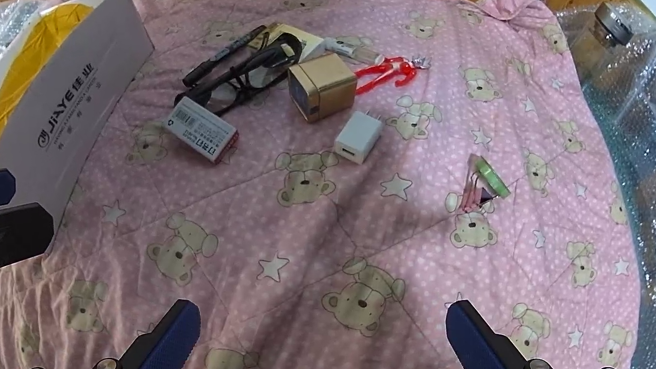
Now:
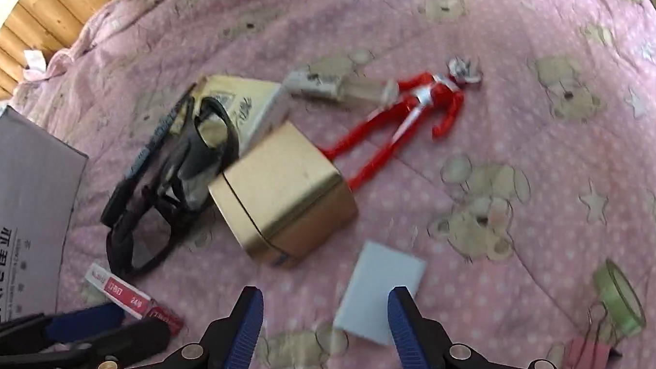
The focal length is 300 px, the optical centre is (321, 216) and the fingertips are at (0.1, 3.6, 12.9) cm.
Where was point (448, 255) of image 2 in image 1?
[395, 133]
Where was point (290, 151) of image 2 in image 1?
[335, 63]
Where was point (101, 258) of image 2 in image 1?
[165, 107]
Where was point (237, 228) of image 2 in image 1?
[305, 84]
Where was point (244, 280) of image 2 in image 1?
[283, 125]
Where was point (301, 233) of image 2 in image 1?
[331, 98]
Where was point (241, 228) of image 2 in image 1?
[307, 85]
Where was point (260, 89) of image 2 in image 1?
[311, 38]
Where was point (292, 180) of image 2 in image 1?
[335, 73]
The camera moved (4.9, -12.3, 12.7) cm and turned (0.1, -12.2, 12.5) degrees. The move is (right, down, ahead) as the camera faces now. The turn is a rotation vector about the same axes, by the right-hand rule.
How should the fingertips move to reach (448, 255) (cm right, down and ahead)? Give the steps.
Match in image 1: (395, 133)
Lens distortion: too large to triangulate
Depth by eye ≈ 14.0 cm
Right of the camera ≈ 6.4 cm
Down from the camera ≈ 2.0 cm
Offset = (right, down, depth) - fingertips = (6.4, 2.0, 14.0) - (0.1, 3.6, 12.9) = (6.3, -1.6, 1.1) cm
If I closed now, would that point be between the fingertips? no
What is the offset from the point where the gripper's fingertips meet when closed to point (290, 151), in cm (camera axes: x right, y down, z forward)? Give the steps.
Match in image 1: (335, 63)
Lens distortion: too large to triangulate
Depth by eye ≈ 13.0 cm
Right of the camera = (x - centre x) × depth / focal length = (290 - 321) × 13.0 / 300 = -1.3 cm
Down from the camera = (y - centre y) × depth / focal length = (151 - 216) × 13.0 / 300 = -2.8 cm
Offset = (right, down, depth) - fingertips = (-1.3, -2.8, 13.0) - (0.1, 3.6, 12.9) = (-1.4, -6.4, 0.1) cm
If I closed now, would that point be between the fingertips? no
